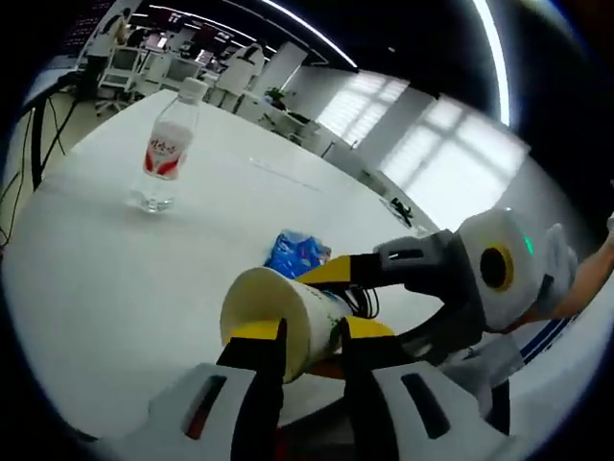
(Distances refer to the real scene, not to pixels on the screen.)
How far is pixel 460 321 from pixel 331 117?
16.118ft

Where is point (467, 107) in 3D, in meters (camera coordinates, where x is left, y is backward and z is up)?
(-2.374, -2.019, 1.889)

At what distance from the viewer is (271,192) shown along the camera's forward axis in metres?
0.484

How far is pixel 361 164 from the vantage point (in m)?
2.117

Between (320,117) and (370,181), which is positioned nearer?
(370,181)

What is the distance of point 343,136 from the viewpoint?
150.95 inches

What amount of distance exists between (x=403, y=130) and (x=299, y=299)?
3573 mm

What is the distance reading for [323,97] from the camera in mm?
4566

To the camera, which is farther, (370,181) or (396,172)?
(396,172)

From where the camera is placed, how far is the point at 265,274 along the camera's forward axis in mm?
104

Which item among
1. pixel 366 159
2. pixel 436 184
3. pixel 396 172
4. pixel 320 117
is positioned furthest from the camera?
pixel 320 117

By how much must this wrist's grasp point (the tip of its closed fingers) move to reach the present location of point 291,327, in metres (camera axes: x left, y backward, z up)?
(0.008, 0.035, 0.004)

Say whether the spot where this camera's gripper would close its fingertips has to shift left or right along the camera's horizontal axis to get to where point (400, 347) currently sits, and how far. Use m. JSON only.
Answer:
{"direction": "right", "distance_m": 0.040}

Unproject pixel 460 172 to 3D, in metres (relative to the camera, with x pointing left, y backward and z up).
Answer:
(-1.979, -2.135, 0.769)

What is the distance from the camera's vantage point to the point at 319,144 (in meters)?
3.516

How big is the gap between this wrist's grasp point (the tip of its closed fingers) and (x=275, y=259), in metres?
0.169

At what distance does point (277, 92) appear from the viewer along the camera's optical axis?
309.7cm

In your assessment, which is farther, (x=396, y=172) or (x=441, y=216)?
(x=396, y=172)

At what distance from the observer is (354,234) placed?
24.28 inches

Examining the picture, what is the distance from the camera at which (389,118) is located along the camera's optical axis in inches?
122.22

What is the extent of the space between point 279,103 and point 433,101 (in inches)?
108.00

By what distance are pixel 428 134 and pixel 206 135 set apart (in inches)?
123.95

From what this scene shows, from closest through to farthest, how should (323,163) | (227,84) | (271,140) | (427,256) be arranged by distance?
1. (427,256)
2. (271,140)
3. (323,163)
4. (227,84)

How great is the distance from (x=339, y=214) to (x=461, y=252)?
1.845ft

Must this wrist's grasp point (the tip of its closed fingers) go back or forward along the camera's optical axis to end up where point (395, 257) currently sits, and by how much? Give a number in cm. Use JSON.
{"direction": "forward", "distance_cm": 1.8}

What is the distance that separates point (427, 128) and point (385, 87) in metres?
1.531

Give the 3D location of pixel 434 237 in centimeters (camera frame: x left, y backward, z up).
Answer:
(-9.5, -14.2, -0.6)
